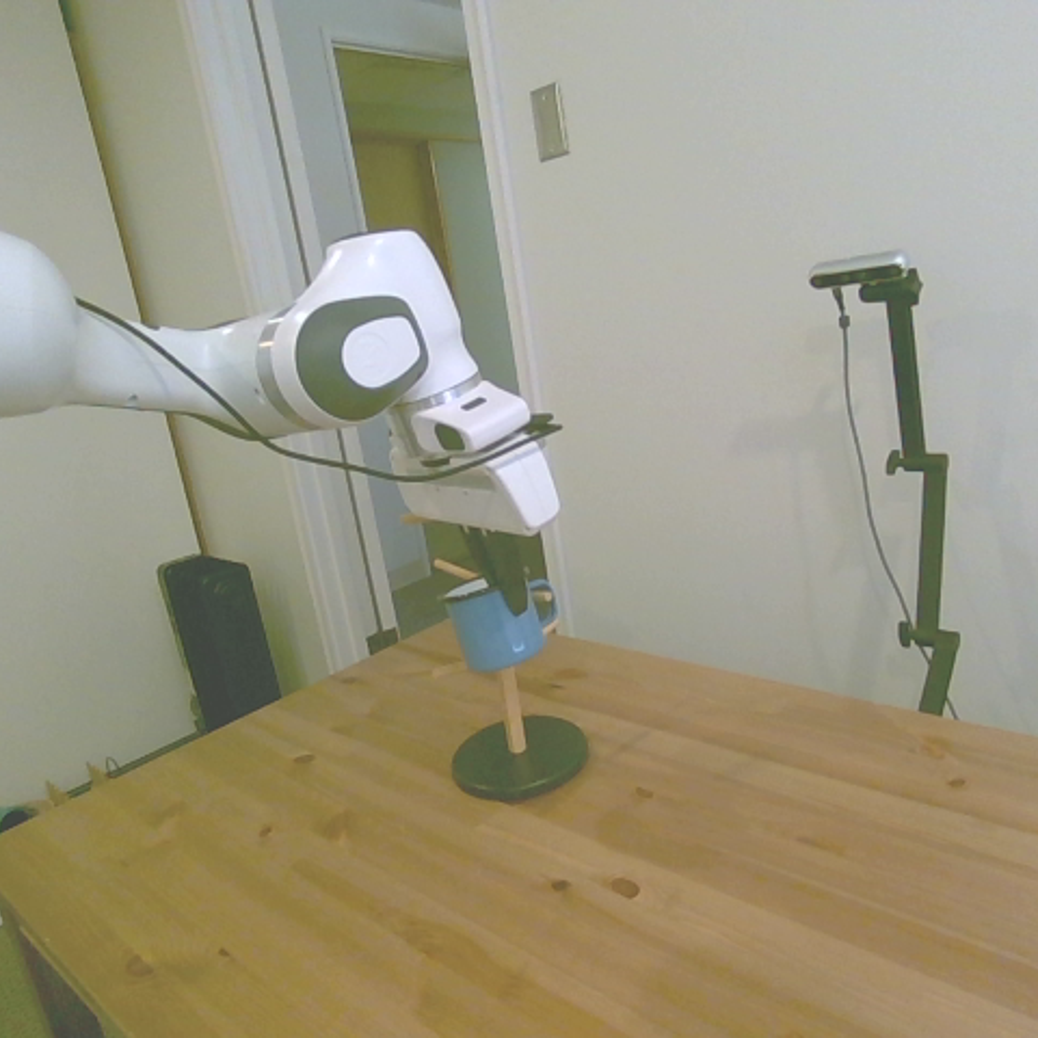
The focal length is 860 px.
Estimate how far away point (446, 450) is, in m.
0.685
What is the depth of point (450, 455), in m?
0.695
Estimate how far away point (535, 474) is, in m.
0.682
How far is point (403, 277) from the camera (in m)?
0.653
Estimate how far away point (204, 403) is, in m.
0.650
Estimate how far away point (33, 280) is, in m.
0.447
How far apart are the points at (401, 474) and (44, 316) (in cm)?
37.5
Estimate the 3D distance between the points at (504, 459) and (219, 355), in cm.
22.8
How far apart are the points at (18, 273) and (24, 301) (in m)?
0.015
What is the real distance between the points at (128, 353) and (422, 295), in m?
0.211
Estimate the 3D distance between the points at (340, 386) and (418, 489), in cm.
20.6
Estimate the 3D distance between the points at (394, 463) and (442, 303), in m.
0.184
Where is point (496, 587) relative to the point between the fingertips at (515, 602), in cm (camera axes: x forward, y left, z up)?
-1.4, 1.7, 1.5
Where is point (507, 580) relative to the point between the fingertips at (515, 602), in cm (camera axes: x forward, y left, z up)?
-2.5, 0.6, 2.2
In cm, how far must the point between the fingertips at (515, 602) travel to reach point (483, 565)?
4.8
